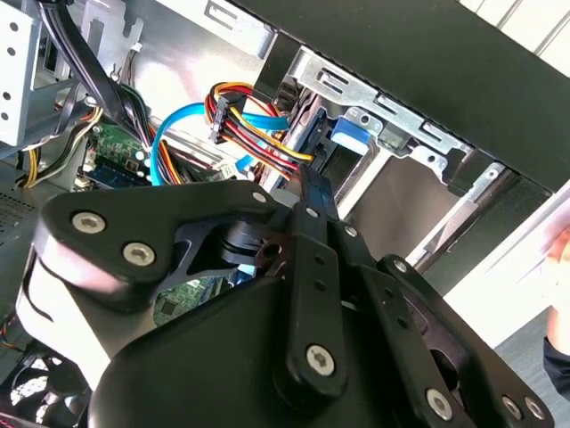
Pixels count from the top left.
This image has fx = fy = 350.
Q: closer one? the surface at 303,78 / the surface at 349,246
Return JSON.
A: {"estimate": "surface at 349,246"}
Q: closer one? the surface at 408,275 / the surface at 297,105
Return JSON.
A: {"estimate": "surface at 408,275"}
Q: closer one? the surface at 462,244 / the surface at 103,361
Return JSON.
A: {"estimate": "surface at 103,361"}
